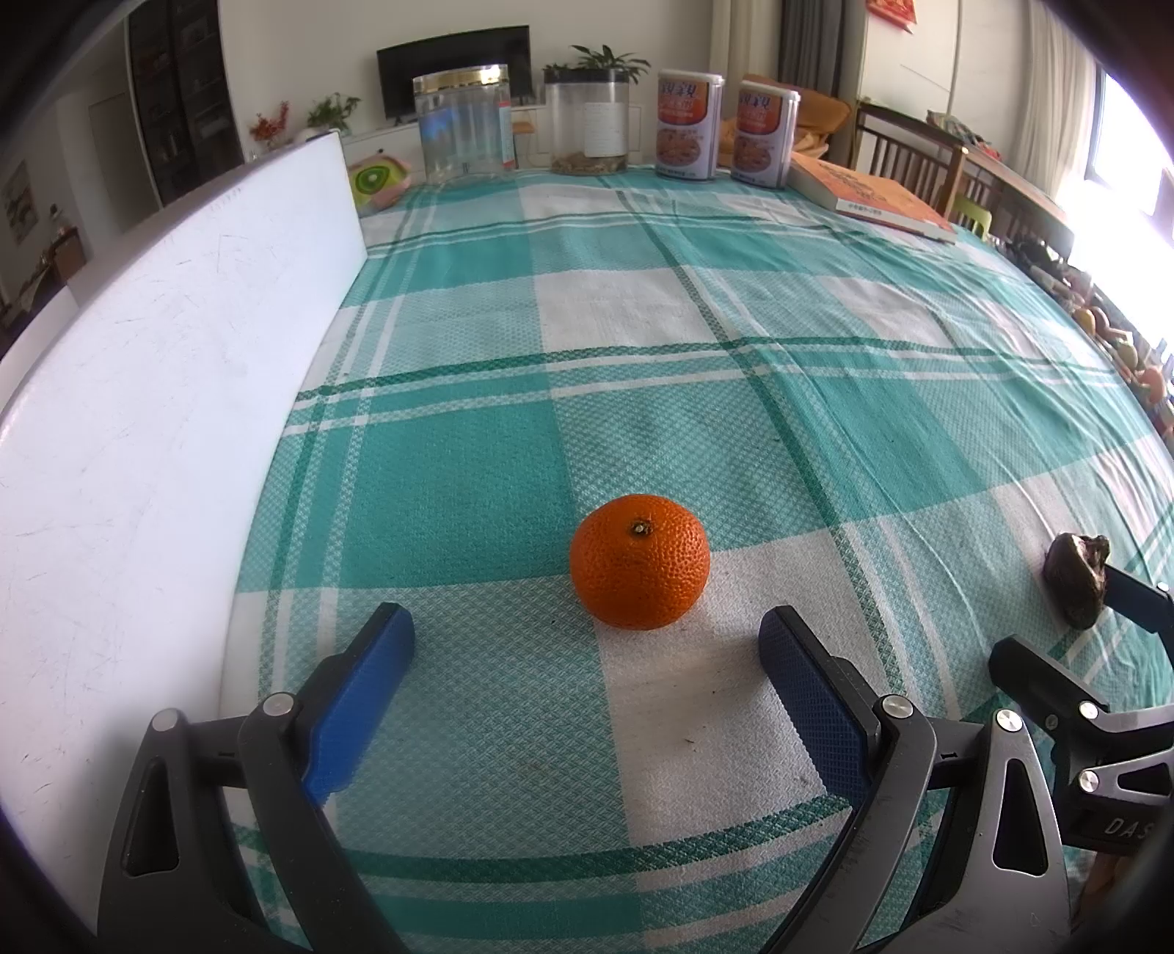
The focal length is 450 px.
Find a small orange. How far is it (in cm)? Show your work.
Position in the image: (637, 551)
Edge pixels: (570, 562), (709, 562)
Size in pixels = 709 - 570 = 139 px
True size ≈ 3.3 cm
Distance from the camera = focal length × true size / size in pixels = 450 × 3.3 / 139 = 10.7 cm
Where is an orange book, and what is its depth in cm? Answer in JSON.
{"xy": [841, 190], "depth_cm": 33.7}
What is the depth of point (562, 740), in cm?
9.6
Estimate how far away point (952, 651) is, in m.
0.10
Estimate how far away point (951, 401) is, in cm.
17.3
